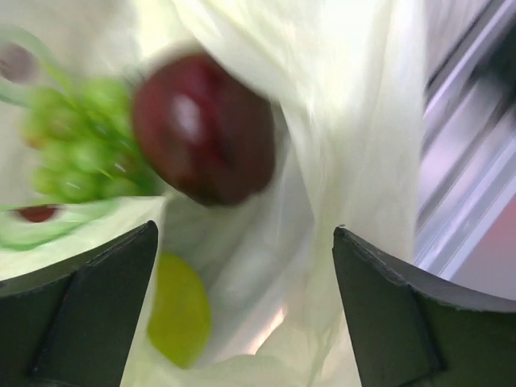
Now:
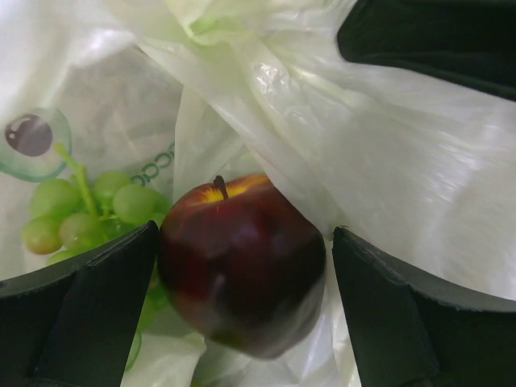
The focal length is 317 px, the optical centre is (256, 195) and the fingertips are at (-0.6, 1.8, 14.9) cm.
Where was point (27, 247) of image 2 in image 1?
[25, 141]
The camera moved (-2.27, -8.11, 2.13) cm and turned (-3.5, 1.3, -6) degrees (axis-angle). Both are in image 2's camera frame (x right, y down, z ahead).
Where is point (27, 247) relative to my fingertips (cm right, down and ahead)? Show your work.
Same point in image 1: (25, 141)
Lens distortion: small
Without the rotation = (25, 141) rotated by (3.5, -1.3, 6) degrees = (18, 95)
Shift in y = 95 - 247 = -152 px
Pixels from centre = 95 - 195 = -100 px
Depth = (focal length * move down - pixels from centre * move ahead) / shift = (317 * (-8.11) - (-100) * 2.13) / (-152) = (-2570.87 - (-213)) / (-152) = -2357.87 / (-152) = 15.5 cm
Right of the camera ≈ -11.4 cm
Down from the camera ≈ 2.6 cm
From the fingertips = (right, down, depth) - fingertips = (-11.4, 2.6, 15.5) - (-0.6, 1.8, 14.9) = (-10.8, 0.8, 0.6) cm
Between the fingers? no
